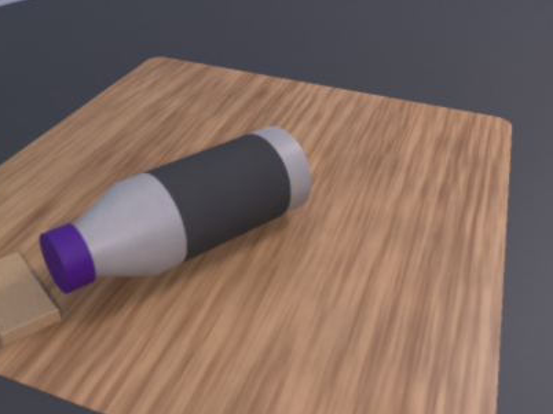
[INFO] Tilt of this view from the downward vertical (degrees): 54
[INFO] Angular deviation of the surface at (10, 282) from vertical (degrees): 90
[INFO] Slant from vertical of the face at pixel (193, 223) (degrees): 21
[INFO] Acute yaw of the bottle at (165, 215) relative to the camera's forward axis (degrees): 47
